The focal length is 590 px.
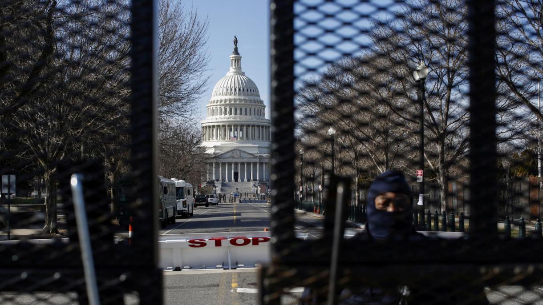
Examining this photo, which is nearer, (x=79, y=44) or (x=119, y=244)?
(x=119, y=244)

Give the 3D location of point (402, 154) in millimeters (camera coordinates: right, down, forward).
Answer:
(526, 8, 2365)

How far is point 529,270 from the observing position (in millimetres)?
1614

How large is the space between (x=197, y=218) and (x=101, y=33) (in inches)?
1786

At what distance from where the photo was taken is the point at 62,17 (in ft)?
8.16

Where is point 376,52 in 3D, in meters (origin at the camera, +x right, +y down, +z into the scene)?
(0.38, -0.36, 2.13)

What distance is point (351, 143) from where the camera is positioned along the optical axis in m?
2.24

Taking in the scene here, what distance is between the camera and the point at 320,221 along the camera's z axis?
2.15m

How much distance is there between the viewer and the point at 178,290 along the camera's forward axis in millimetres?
10711

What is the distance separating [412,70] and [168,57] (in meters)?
25.3

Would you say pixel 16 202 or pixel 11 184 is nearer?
pixel 16 202

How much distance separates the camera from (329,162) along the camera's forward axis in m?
2.31

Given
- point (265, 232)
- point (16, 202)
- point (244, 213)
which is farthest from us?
point (244, 213)

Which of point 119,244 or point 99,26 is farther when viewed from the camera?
point 99,26

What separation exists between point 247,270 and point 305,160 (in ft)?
38.8

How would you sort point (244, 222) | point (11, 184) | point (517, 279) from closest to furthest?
point (517, 279), point (11, 184), point (244, 222)

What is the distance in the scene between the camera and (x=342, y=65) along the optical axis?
80.1 inches

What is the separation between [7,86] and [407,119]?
427 cm

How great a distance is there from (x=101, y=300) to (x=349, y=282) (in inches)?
27.6

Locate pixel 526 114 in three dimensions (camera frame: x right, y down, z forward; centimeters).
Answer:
(106, -16, 244)

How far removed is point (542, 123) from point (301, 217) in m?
1.05

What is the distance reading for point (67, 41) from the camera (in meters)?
2.29

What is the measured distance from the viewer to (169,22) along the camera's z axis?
86.5 ft
